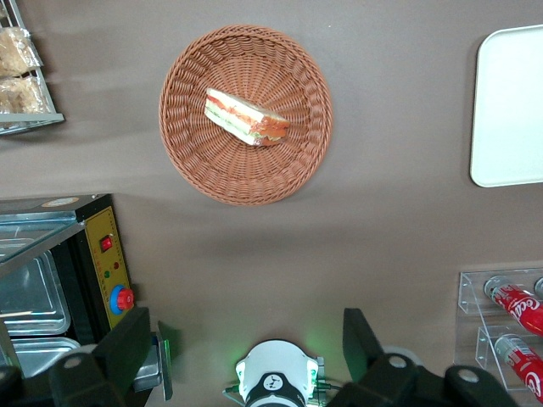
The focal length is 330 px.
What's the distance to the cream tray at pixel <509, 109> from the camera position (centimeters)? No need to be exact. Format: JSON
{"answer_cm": 58}
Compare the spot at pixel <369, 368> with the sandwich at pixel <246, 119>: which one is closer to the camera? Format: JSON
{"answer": "spot at pixel <369, 368>"}
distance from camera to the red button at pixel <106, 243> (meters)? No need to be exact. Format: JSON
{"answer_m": 0.62}
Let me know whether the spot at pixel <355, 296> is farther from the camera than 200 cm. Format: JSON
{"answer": false}
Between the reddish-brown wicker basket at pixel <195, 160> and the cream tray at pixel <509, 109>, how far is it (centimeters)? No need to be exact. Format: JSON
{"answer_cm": 57}
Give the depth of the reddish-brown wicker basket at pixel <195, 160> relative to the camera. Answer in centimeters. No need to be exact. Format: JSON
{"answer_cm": 61}
